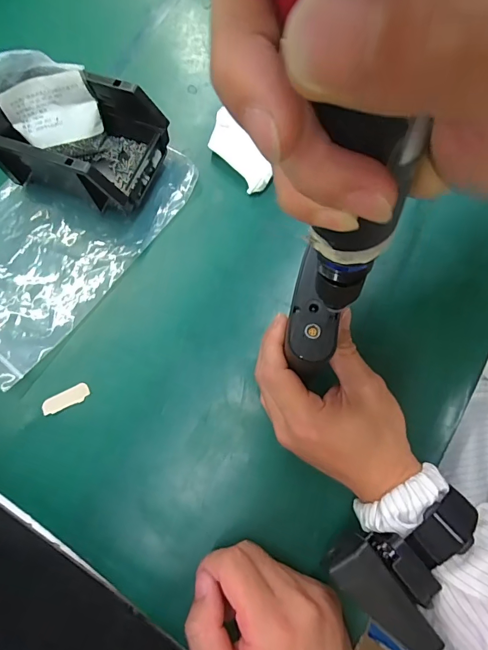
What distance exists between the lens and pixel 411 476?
0.865 ft

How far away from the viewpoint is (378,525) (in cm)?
25.5

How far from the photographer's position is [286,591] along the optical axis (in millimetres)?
242

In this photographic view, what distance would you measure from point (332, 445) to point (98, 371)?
8.13 inches

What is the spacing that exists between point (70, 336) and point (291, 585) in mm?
261

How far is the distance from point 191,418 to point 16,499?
0.504ft

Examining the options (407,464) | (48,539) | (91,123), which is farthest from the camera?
(91,123)

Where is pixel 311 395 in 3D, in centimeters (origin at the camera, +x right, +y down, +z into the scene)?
(4.3, 4.5, 26.1)

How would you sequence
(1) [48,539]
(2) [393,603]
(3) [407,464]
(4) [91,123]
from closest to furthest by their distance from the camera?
1. (2) [393,603]
2. (3) [407,464]
3. (1) [48,539]
4. (4) [91,123]

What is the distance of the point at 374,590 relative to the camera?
236 millimetres

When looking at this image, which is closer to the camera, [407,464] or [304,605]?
[304,605]

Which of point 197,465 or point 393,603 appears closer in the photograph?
point 393,603

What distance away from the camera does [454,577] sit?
23.3 cm

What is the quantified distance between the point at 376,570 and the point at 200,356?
0.196m

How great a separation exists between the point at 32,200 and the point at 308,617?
432 mm

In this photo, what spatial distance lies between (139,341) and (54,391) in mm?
84

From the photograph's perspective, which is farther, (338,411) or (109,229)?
(109,229)

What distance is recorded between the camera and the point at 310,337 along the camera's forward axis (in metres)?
0.239

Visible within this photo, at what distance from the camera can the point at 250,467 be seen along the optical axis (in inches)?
12.46

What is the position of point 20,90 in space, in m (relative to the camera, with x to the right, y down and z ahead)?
(-0.210, -0.220, 0.363)

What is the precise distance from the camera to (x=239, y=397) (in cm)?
33.5

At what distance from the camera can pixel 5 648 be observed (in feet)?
0.621

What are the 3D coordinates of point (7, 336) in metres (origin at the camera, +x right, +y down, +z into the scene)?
(-0.213, 0.010, 0.347)
